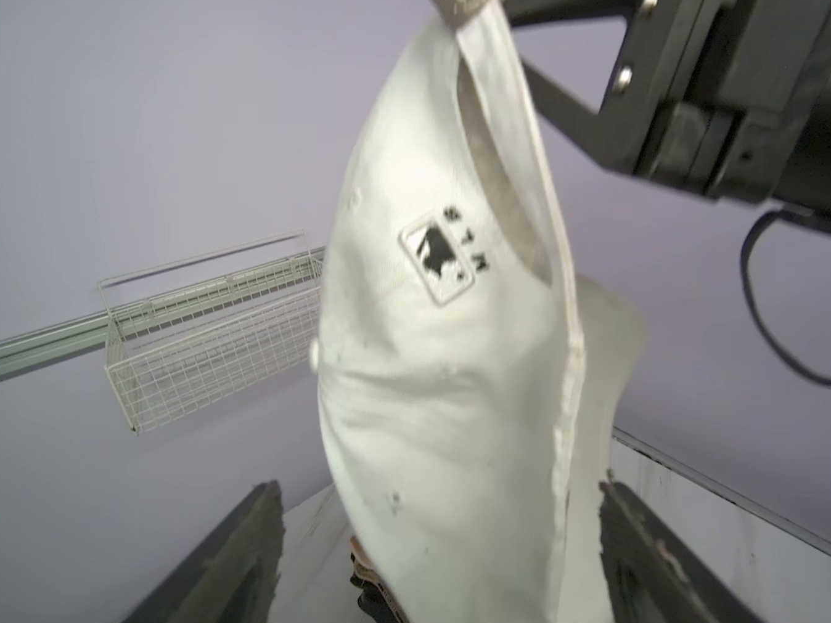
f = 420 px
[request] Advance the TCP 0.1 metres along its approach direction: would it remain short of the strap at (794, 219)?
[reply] Nope.
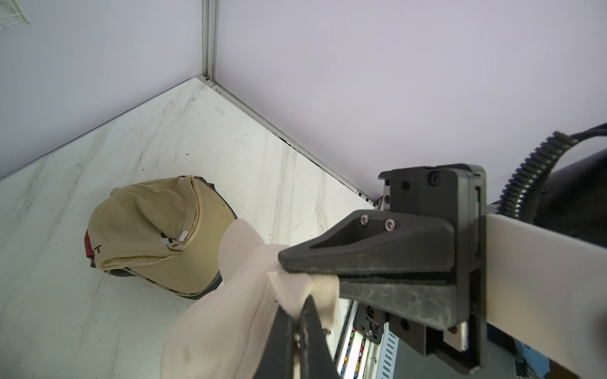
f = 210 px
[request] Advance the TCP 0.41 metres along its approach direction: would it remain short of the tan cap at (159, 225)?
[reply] Nope.
